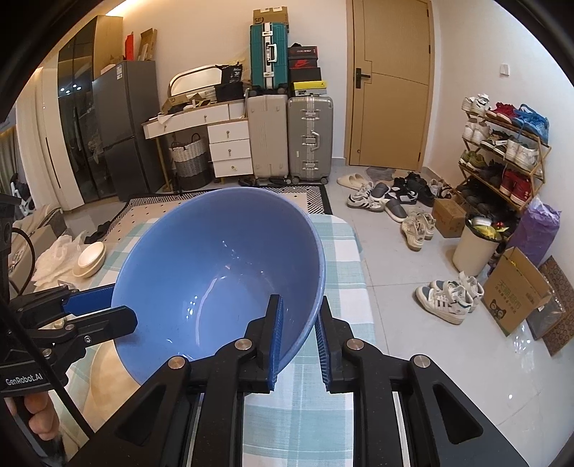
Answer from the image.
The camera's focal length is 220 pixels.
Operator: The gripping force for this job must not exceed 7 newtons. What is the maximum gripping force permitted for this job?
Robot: The maximum permitted gripping force is 7 newtons.
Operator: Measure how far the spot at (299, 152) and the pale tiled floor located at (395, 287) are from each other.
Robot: Approx. 139 cm
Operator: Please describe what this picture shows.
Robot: A black robotic gripper and a large blue bowl-like object appear in the foreground of a room with suitcases, a closed door, a shoe rack and several pairs of shoes on a pale tiled floor.
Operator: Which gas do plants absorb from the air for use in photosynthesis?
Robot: Carbon dioxide
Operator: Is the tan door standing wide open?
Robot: No, the tan door is closed.
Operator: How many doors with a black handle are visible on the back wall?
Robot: One door
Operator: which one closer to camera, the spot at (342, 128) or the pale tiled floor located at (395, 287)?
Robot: The pale tiled floor located at (395, 287)
